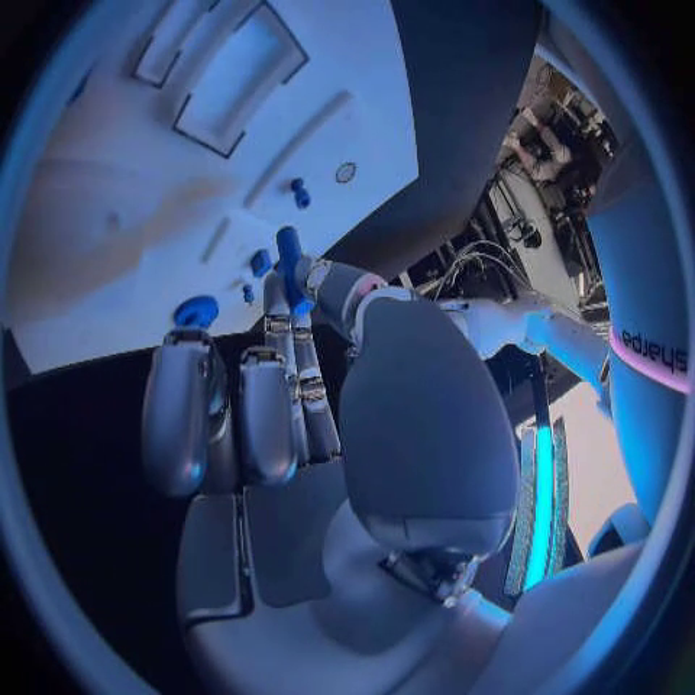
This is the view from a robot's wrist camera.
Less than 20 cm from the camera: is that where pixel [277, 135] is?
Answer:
Yes
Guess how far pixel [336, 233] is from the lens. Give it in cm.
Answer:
26.0
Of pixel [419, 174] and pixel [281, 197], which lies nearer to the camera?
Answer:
pixel [281, 197]
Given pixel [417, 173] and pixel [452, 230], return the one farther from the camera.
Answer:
pixel [452, 230]
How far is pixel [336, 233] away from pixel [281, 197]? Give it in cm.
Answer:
12.0
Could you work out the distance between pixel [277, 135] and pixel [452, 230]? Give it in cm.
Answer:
59.2
